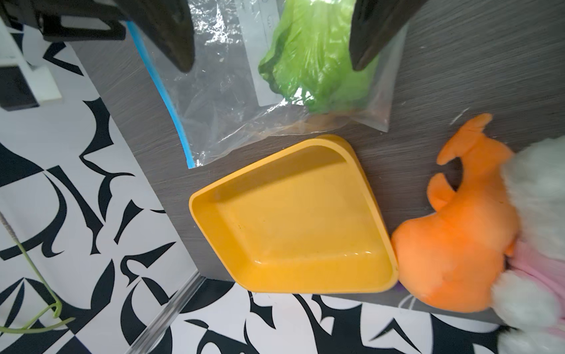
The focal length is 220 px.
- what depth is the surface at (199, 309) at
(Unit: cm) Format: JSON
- {"estimate_cm": 63.9}
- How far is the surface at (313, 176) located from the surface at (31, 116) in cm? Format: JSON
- {"estimate_cm": 61.3}
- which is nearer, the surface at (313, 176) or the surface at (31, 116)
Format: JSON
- {"estimate": "surface at (313, 176)"}
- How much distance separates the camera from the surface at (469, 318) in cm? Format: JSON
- {"estimate_cm": 37.7}
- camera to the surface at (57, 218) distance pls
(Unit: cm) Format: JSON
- {"estimate_cm": 47.8}
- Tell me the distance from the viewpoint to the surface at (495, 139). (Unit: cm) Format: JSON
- {"estimate_cm": 26.2}
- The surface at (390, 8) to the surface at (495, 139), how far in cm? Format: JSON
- {"estimate_cm": 28.6}
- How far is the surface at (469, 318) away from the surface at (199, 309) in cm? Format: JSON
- {"estimate_cm": 63.4}
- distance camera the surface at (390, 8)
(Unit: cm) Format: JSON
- {"estimate_cm": 6.9}
